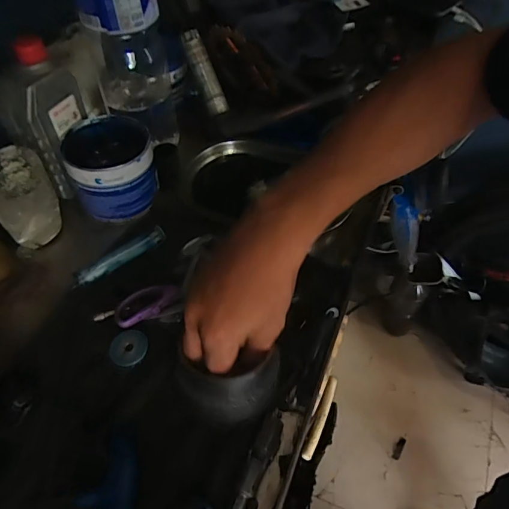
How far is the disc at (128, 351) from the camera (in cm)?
41.2
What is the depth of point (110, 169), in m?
0.484
